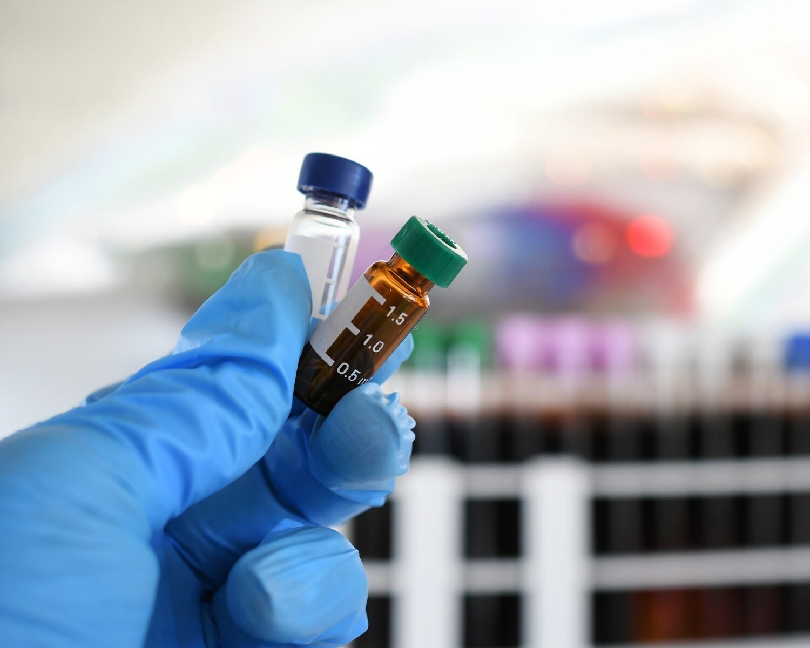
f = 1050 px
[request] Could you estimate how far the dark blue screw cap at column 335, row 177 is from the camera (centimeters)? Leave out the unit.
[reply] 16.8
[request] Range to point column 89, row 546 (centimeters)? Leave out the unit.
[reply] 14.3
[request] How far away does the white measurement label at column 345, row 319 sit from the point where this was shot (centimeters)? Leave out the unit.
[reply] 15.9
